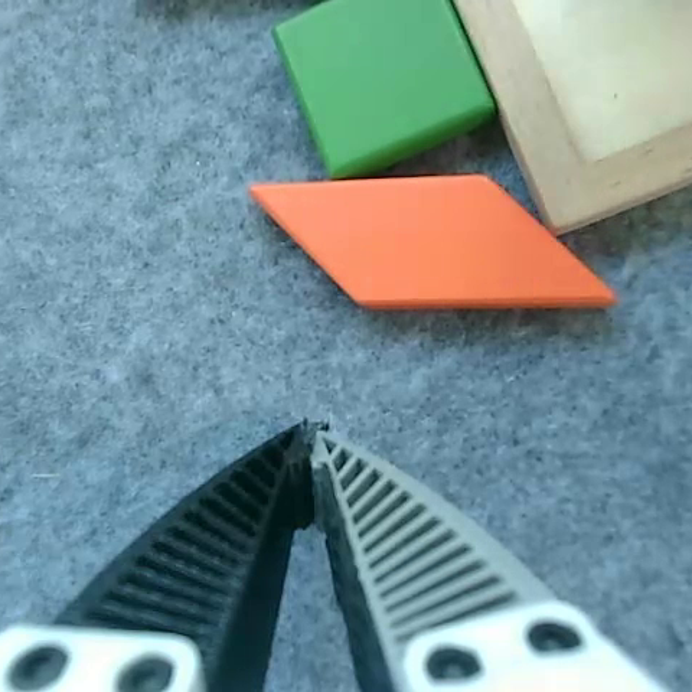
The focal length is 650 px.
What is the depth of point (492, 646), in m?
0.073
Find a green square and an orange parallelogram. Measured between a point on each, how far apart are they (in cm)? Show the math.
Green square: at (385, 72), depth ~ 12.8 cm
Orange parallelogram: at (440, 241), depth ~ 12.4 cm
Gap in the image plane ~ 3.5 cm
Depth gap = 12.8 - 12.4 = 0.4 cm
Straight-line distance = sqrt(gap in the image plane**2 + depth gap**2) = sqrt(3.5**2 + 0.4**2) = 3.5 cm
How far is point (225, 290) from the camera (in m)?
0.143
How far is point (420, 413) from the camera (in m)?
0.133
